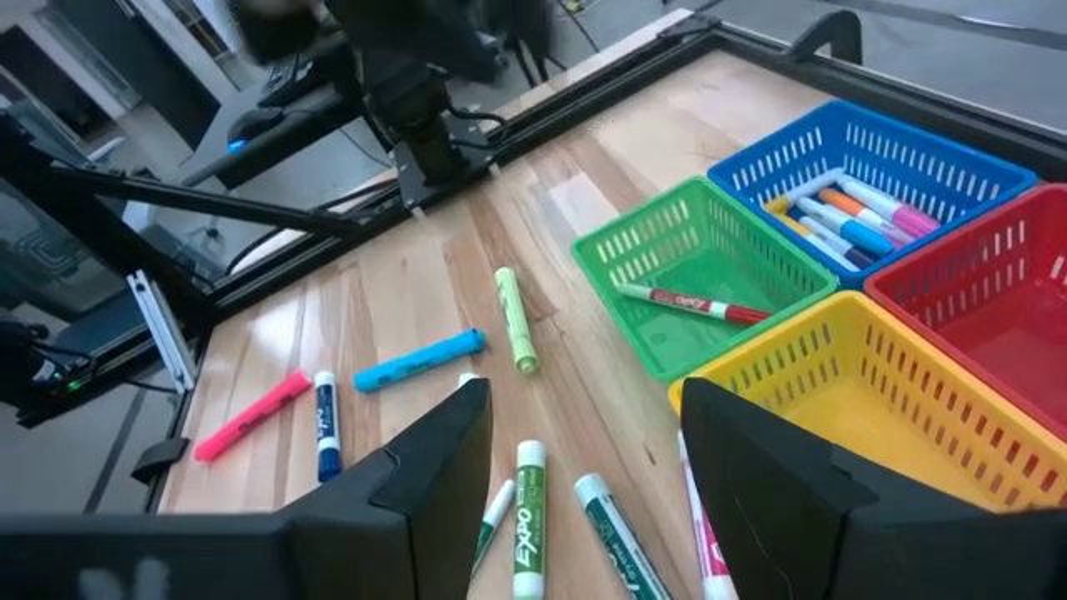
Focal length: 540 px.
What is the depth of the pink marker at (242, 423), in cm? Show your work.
Actual size ≈ 11.9 cm
Endpoints: (197, 457), (305, 376)
Size in the image = sqrt((305 - 197)^2 + (457 - 376)^2) = 135 px
Distance = focal length * actual size / size in the image = 540 * 11.9 / 135 = 47.6 cm
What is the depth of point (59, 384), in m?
0.702
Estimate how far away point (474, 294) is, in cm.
50.7
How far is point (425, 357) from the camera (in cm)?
45.1
